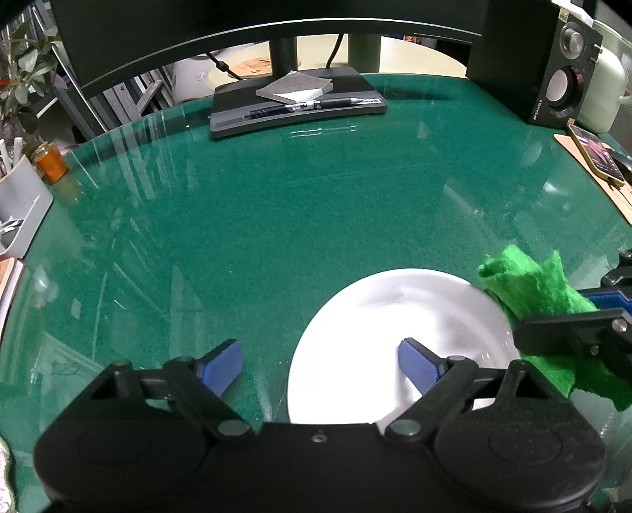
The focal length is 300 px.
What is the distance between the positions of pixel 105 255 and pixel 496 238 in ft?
1.133

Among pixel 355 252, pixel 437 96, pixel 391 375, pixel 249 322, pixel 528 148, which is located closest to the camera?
pixel 391 375

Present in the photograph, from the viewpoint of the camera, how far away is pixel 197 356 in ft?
0.551

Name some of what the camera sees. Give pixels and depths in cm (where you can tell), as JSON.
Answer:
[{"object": "green table", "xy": [277, 221], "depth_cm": 22.6}, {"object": "paper notepad", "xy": [294, 88], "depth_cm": 32.8}, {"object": "white bowl", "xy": [398, 339]}]

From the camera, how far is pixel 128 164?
0.297 meters

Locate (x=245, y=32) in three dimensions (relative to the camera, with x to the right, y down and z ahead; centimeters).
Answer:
(-8.2, -26.1, 23.1)

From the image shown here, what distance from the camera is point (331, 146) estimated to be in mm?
281

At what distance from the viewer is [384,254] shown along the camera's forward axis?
0.205 meters

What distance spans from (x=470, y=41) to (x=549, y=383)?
0.424 metres

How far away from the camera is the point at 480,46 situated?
35.5 centimetres

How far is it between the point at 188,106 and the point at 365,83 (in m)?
0.274

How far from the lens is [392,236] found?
215 mm

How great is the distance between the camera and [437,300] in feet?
0.480

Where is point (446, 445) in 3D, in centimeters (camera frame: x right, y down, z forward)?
(2.6, 3.6, 5.0)

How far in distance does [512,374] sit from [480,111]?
42.8cm

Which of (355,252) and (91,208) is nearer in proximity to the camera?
(355,252)

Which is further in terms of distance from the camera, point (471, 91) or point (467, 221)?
point (471, 91)

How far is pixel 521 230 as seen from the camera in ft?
0.711
